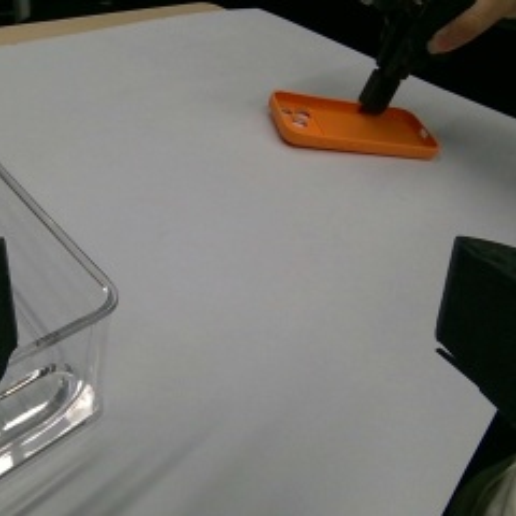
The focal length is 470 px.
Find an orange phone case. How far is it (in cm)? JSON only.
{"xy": [319, 123], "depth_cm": 43.6}
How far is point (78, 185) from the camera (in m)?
0.316
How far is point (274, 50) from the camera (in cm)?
57.2
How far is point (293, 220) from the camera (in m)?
0.328
